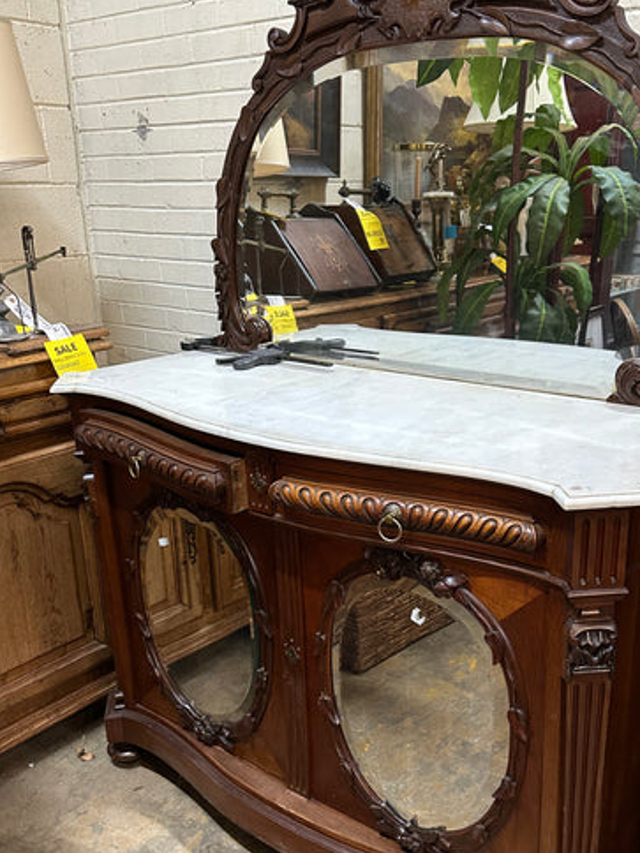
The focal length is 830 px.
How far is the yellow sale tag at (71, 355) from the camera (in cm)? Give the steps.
Endpoints: (50, 361), (91, 350)
Real span ≈ 9.7 cm
Span in the image = sqrt((91 - 50)^2 + (361 - 350)^2) = 42 px
Depth = focal length * real span / span in the image = 830 * 9.7 / 42 = 191.7 cm
